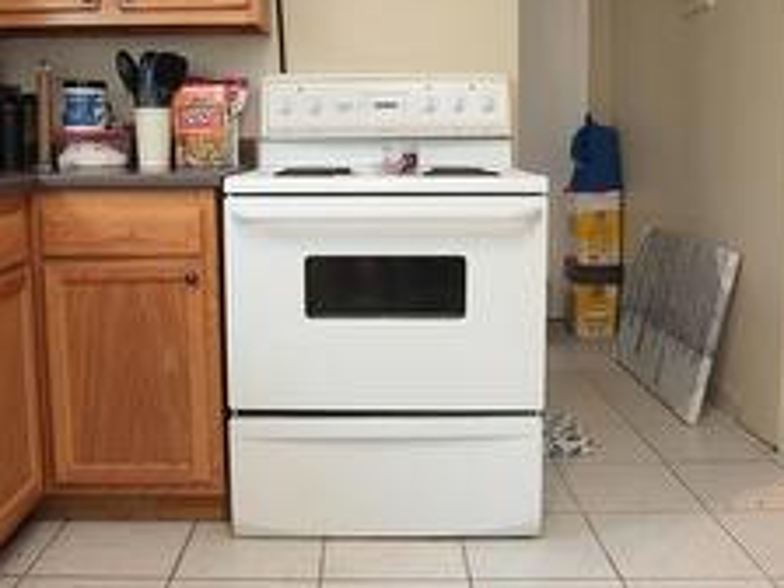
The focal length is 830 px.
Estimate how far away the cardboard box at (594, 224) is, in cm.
397.1
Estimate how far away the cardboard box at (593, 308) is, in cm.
396.7
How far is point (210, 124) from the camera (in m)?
2.277
